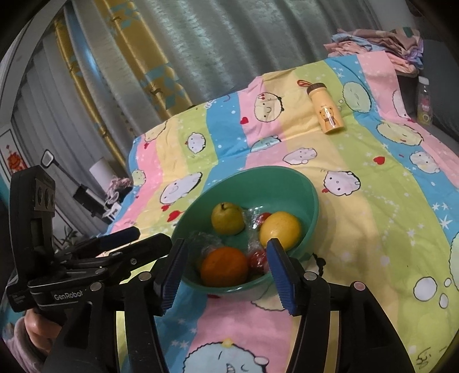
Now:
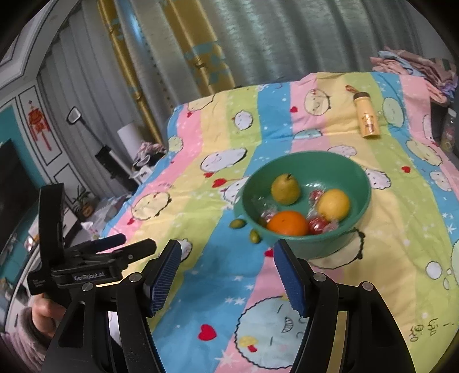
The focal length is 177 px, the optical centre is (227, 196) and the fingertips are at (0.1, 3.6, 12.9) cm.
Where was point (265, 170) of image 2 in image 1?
[204, 199]
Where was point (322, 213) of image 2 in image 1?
[264, 245]
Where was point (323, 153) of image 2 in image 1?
[265, 169]
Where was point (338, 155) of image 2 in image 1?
[282, 169]
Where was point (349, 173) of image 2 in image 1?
[297, 187]
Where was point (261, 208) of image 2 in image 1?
[203, 244]
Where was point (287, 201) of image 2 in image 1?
[230, 232]
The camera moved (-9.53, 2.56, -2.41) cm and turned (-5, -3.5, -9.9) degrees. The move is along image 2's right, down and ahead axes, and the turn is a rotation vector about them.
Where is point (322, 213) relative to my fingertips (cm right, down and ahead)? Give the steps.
In image 1: (264, 245)
Lens distortion: too large to triangulate
Depth: about 24.5 cm
Right of the camera: about 14.6 cm
Down from the camera: about 2.7 cm
Offset = (right, down, depth) - fingertips = (14.6, 2.7, 24.5) - (0.1, 3.6, 12.9) = (14.5, -0.9, 11.6) cm
If I closed now, would that point be between the fingertips? no
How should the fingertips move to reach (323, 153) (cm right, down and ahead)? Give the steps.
In image 1: (265, 169)
Lens distortion: too large to triangulate
Depth: about 29.1 cm
Right of the camera: about 17.8 cm
Down from the camera: about -8.0 cm
Offset = (right, down, depth) - fingertips = (17.8, -8.0, 29.1) - (0.1, 3.6, 12.9) = (17.7, -11.6, 16.2) cm
If I closed now, would that point be between the fingertips? no
